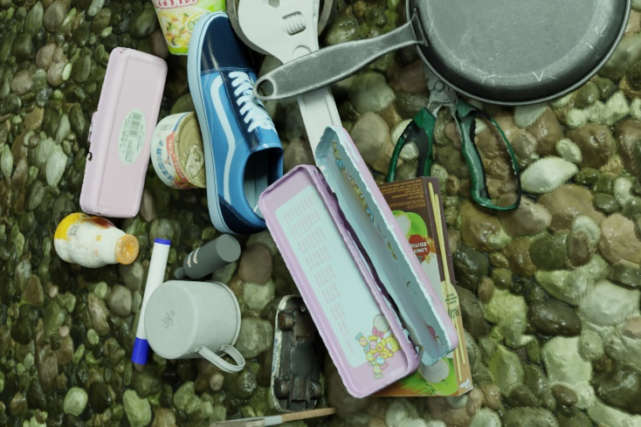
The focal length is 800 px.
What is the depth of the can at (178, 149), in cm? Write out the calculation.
Endpoints: (179, 112), (179, 188)
Physical size: about 8.4 cm
Size in pixels = 188 - 112 = 76 px
Distance = focal length * physical size / size in pixels = 800 * 8.4 / 76 = 88.4 cm
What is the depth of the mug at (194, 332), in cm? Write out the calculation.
Endpoints: (143, 327), (240, 327)
Physical size: about 10.3 cm
Size in pixels = 240 - 143 = 97 px
Distance = focal length * physical size / size in pixels = 800 * 10.3 / 97 = 84.9 cm
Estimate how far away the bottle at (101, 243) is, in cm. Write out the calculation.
Endpoints: (54, 232), (138, 253)
Physical size: about 10.5 cm
Size in pixels = sqrt((138 - 54)^2 + (253 - 232)^2) = 87 px
Distance = focal length * physical size / size in pixels = 800 * 10.5 / 87 = 96.6 cm
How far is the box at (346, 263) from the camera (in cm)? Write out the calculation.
Endpoints: (325, 128), (441, 360)
Physical size: about 22.8 cm
Size in pixels = sqrt((441 - 325)^2 + (360 - 128)^2) = 259 px
Distance = focal length * physical size / size in pixels = 800 * 22.8 / 259 = 70.4 cm
